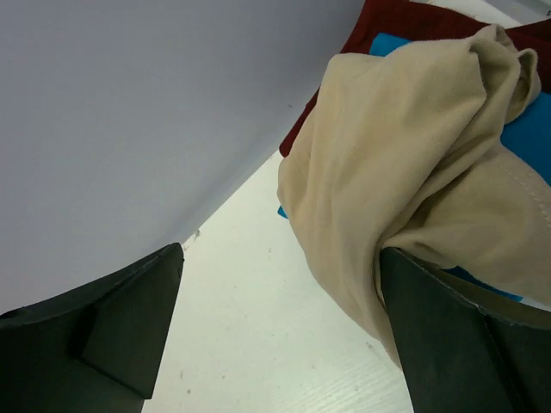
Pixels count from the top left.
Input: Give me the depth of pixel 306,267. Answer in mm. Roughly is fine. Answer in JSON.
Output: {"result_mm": 374}
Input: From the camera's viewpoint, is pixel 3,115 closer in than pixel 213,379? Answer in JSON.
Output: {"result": true}
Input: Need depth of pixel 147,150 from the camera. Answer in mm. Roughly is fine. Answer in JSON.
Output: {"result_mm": 415}
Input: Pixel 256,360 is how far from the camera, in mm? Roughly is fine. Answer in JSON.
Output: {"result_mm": 387}
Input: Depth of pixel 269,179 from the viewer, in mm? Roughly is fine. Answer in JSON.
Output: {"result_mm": 451}
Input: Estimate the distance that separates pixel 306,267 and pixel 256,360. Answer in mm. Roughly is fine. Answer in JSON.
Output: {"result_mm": 124}
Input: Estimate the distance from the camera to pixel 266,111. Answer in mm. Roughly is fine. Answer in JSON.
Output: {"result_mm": 440}
